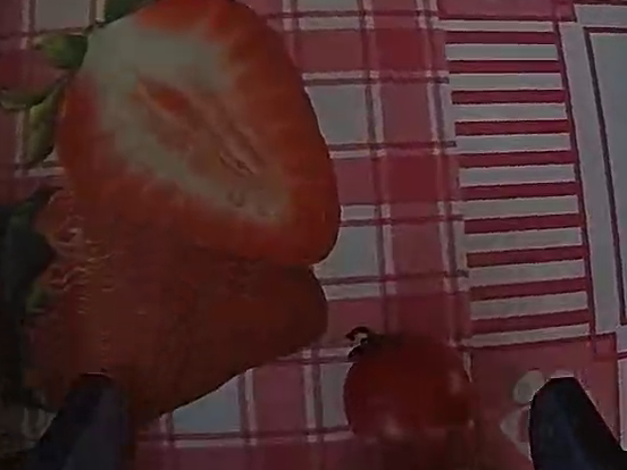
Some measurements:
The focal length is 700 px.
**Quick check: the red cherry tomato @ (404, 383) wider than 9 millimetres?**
yes

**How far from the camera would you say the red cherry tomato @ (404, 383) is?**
It's roughly 0.111 metres from the lens.

